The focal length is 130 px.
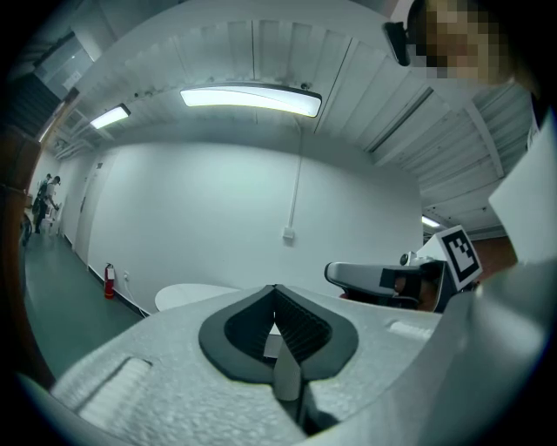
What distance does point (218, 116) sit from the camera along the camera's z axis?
4.347 feet

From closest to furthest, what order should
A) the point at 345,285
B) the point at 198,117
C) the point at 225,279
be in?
1. the point at 345,285
2. the point at 225,279
3. the point at 198,117

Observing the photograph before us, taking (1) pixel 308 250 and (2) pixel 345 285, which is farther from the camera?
(1) pixel 308 250

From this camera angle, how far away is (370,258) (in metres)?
1.199

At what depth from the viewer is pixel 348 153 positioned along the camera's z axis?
1385 millimetres

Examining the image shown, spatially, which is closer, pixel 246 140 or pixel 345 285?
pixel 345 285

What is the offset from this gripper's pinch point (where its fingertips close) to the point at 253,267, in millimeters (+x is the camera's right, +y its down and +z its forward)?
(-226, 362, 1014)

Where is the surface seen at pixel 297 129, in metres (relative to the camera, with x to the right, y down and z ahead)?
(0.232, -1.119, 1.391)

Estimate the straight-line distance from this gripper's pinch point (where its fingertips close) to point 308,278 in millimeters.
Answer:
1162

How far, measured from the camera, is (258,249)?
115.2 cm

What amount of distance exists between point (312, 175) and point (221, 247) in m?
1.142

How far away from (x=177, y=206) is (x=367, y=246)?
204.6 cm

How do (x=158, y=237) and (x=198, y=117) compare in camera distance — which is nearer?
(x=158, y=237)

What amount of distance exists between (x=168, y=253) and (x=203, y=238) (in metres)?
0.443

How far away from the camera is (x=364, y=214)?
127.0cm

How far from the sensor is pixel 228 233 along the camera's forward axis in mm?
1157

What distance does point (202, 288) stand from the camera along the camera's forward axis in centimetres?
87.8

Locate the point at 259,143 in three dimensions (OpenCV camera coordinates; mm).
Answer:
(-203, -872, 1326)

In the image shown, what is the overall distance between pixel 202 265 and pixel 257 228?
629 mm

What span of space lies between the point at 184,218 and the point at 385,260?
7.228 feet

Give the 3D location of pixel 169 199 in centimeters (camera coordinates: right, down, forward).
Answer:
(-117.7, -24.4, 117.1)

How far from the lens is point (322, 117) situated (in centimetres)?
117.6

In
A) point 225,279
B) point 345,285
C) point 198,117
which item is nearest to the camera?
point 345,285

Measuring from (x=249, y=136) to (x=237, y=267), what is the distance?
1.417 metres

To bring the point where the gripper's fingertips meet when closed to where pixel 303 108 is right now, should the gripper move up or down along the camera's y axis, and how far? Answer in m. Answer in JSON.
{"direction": "up", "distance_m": 0.919}

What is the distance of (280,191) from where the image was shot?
125.0 cm

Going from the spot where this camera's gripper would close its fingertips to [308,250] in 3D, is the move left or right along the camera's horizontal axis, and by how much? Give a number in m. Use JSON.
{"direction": "right", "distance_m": 0.274}
